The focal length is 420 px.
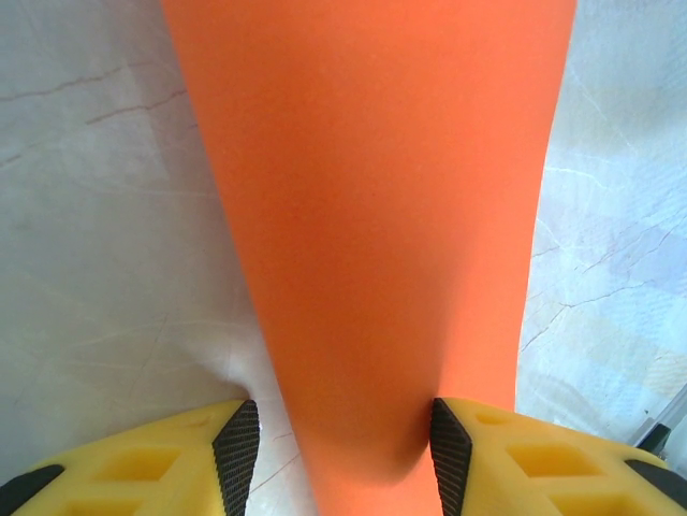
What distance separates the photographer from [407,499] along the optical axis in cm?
12.1

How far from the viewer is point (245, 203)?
73mm

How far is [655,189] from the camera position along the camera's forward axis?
0.613 feet

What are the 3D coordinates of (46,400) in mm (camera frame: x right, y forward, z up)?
(-46, 66, -22)

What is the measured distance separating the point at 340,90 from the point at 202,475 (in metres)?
0.066

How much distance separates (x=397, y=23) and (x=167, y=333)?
0.068 metres

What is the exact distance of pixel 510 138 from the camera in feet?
0.347

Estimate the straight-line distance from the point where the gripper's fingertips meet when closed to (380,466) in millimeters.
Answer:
29

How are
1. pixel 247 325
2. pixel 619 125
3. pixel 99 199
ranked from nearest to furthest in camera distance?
pixel 99 199, pixel 247 325, pixel 619 125

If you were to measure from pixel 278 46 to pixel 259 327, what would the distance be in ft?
0.169

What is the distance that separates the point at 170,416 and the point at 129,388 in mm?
10

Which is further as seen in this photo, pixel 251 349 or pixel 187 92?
pixel 251 349

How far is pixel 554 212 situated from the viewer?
140mm

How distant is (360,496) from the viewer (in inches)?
4.54

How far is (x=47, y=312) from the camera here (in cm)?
6.2

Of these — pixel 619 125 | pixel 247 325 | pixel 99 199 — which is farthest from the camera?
pixel 619 125

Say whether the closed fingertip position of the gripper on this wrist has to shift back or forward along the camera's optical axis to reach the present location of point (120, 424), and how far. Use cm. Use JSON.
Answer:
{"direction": "back", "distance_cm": 1.8}

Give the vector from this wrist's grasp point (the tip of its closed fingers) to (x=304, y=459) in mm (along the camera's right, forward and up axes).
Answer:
(-9, 15, -16)

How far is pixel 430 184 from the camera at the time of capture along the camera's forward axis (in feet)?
0.303

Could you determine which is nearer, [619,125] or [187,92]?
[187,92]

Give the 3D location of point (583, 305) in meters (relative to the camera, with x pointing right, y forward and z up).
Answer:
(0.109, 0.185, -0.021)

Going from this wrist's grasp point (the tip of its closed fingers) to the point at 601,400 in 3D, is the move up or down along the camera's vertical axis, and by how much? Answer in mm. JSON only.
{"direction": "down", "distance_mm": 53}

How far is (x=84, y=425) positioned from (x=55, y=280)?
0.090 ft

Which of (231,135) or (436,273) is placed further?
(436,273)

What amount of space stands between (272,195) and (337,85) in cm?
2.2

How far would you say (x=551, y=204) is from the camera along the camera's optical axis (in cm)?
13.7

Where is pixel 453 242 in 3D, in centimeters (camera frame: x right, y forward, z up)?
(2.9, 10.4, 0.4)
